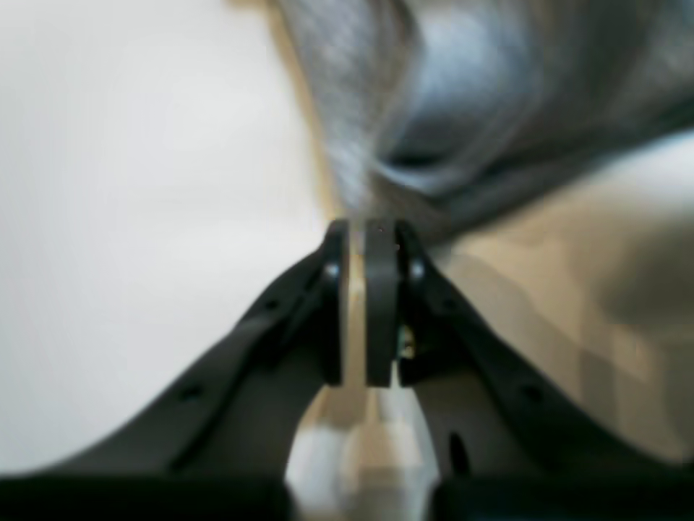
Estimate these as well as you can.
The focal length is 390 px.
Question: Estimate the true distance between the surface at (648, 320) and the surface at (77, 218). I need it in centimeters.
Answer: 26.0 cm

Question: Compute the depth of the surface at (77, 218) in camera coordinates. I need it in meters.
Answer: 0.212 m

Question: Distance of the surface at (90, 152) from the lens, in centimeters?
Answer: 21.5 cm

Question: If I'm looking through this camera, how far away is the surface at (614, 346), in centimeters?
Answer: 12.6 cm

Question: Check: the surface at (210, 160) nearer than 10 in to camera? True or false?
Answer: true

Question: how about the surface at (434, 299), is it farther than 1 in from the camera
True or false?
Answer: true

